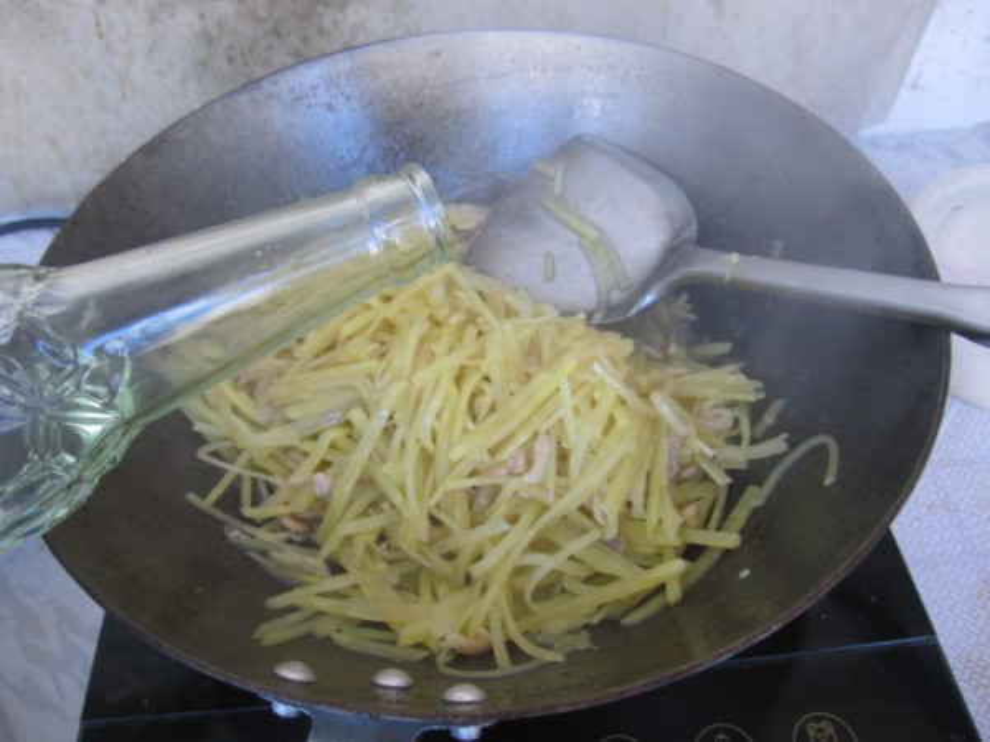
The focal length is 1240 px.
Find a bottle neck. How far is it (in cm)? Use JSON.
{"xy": [243, 287], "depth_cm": 30.5}
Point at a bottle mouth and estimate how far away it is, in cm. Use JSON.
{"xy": [431, 210], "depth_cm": 32.9}
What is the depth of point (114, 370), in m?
0.300
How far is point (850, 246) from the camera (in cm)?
38.6
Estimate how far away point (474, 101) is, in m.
0.439
